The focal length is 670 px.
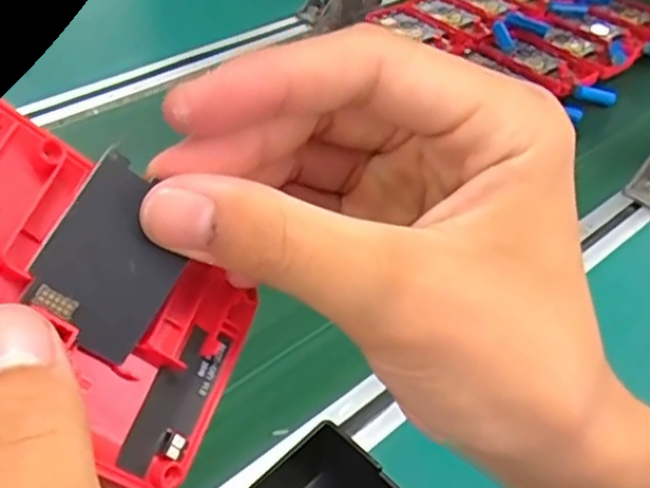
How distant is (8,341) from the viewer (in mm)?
132

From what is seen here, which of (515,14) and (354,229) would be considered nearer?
(354,229)

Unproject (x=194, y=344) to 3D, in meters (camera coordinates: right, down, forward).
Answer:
(-0.034, 0.026, 0.175)

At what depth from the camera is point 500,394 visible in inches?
6.15

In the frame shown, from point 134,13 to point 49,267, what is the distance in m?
1.04

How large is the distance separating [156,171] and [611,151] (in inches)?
24.64

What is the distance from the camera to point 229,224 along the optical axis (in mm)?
150

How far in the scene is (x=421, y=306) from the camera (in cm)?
14.8

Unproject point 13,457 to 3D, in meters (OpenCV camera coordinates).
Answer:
(-0.053, 0.036, 0.114)

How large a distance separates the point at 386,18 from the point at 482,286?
72.0cm

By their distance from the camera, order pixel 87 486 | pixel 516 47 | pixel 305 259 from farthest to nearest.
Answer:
pixel 516 47
pixel 305 259
pixel 87 486

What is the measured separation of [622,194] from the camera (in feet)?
1.98

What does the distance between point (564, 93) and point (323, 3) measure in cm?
31.2

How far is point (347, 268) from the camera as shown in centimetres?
14.8

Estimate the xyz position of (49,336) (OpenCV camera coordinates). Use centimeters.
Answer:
(-5.6, 1.9, 13.7)

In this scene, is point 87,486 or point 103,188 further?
point 103,188

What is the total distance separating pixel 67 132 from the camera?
662 millimetres

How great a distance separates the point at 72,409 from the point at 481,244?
9.5 centimetres

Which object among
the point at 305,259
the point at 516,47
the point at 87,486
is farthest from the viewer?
the point at 516,47

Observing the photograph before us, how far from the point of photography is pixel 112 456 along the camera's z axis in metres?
0.16

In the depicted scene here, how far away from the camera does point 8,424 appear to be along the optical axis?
11.8 cm

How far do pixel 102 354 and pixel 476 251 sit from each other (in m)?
0.09

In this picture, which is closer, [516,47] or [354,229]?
[354,229]
